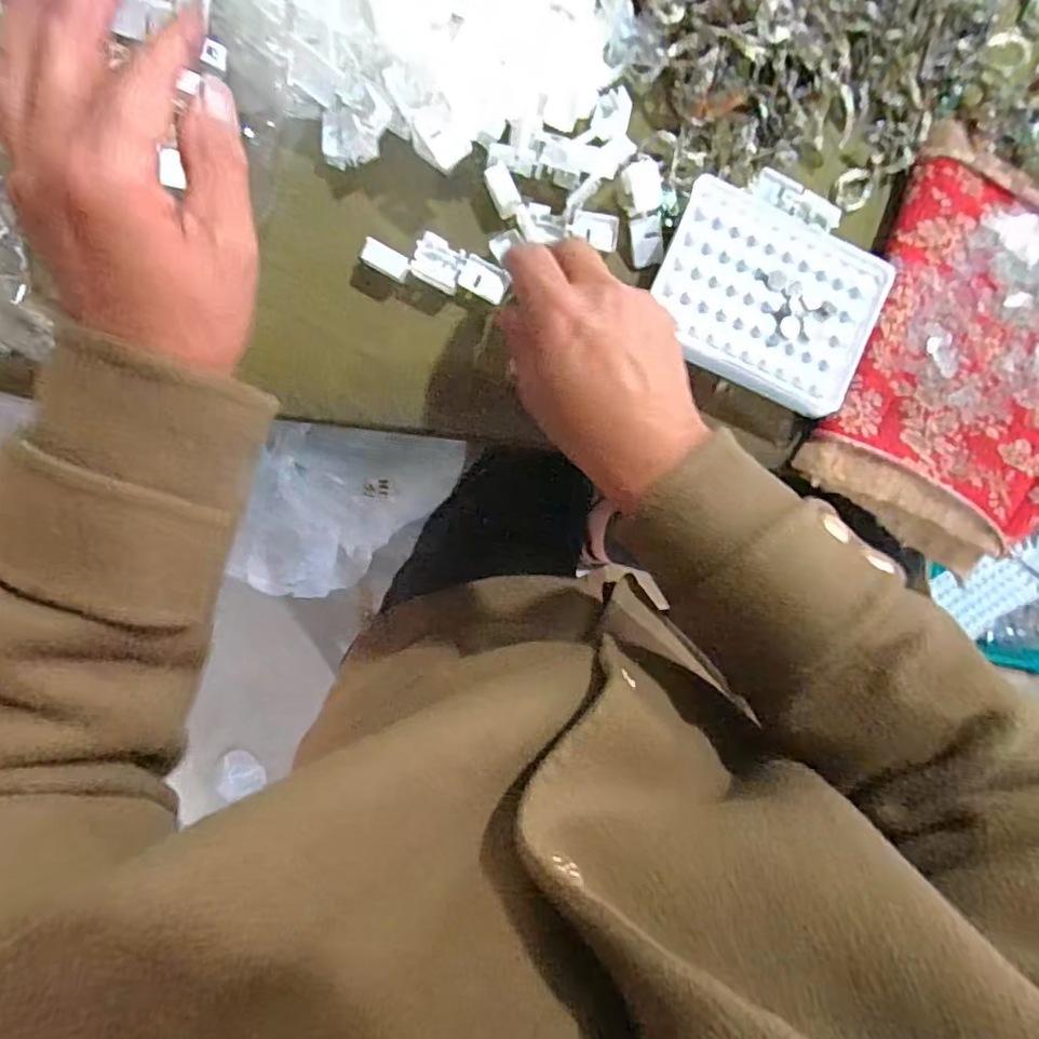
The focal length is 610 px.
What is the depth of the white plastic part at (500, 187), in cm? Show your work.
Edge pixels: (489, 165), (513, 217)
Physical size ≈ 3.4 cm
Size in the image = √((513 - 489)² + (217 - 165)²) = 57 px
Depth = focal length · physical size / size in the image = 610 · 3.4 / 57 = 36.4 cm
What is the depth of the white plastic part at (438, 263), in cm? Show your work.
Edge pixels: (426, 231), (452, 295)
Physical size ≈ 4.0 cm
Size in the image = √((452 - 426)² + (295 - 231)²) = 69 px
Depth = focal length · physical size / size in the image = 610 · 4.0 / 69 = 35.4 cm
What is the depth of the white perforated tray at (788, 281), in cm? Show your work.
Edge pixels: (665, 252), (867, 343)
Physical size ≈ 13.1 cm
Size in the image = √((867 - 665)² + (343 - 252)²) = 222 px
Depth = focal length · physical size / size in the image = 610 · 13.1 / 222 = 36.0 cm
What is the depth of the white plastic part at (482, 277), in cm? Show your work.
Edge pixels: (458, 267), (507, 292)
Physical size ≈ 3.2 cm
Size in the image = √((507 - 458)² + (292 - 267)²) = 55 px
Depth = focal length · physical size / size in the image = 610 · 3.2 / 55 = 35.5 cm
